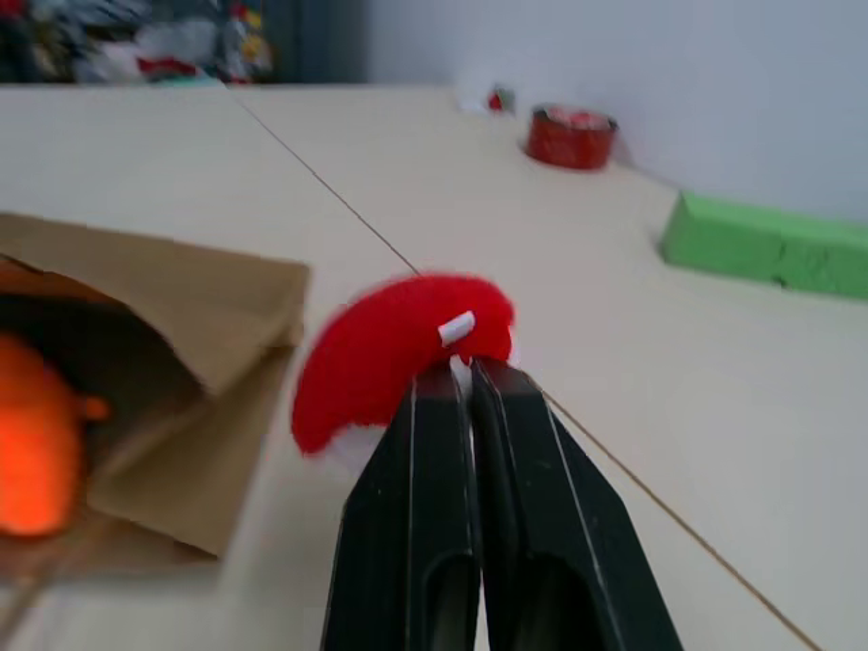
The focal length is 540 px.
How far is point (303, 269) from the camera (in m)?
0.294
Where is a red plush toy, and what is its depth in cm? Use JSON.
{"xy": [417, 322], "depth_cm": 9.9}
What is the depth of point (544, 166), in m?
0.670
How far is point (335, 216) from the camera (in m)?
0.453
